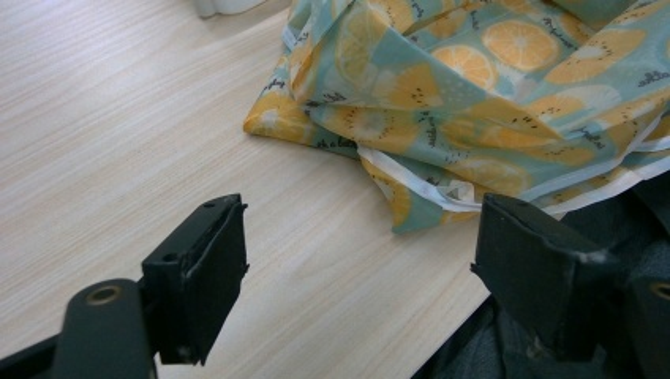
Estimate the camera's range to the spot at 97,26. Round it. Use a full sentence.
From the lens, the spot at 97,26 is about 10 in away.

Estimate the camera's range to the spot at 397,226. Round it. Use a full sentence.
From the lens, the spot at 397,226 is about 7 in away.

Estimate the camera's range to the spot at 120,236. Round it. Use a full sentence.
From the lens, the spot at 120,236 is about 7 in away.

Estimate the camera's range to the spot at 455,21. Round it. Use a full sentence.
From the lens, the spot at 455,21 is about 10 in away.

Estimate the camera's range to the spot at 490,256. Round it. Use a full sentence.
From the lens, the spot at 490,256 is about 4 in away.

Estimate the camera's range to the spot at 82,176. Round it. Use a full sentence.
From the lens, the spot at 82,176 is about 7 in away.

